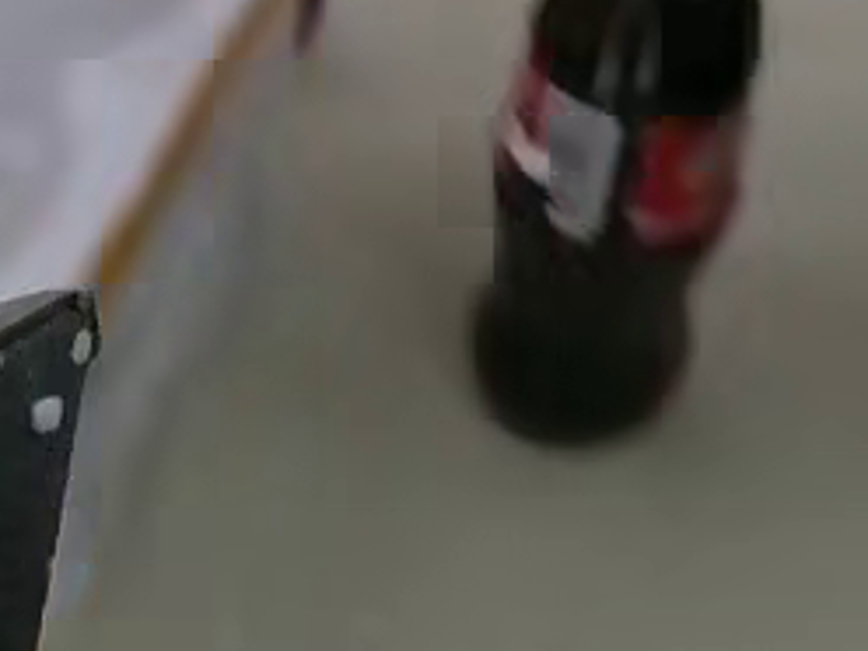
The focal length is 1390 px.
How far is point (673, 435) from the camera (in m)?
0.348
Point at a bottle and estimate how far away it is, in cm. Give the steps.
Pixel: (628, 103)
Edge pixels: (529, 52), (750, 87)
Apparent size = √((750 - 529)² + (87 - 52)²) = 224 px
Real size ≈ 4.6 cm
Distance from the camera = focal length · real size / apparent size = 1390 · 4.6 / 224 = 28.5 cm
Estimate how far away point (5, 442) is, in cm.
8.3
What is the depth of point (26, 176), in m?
0.266
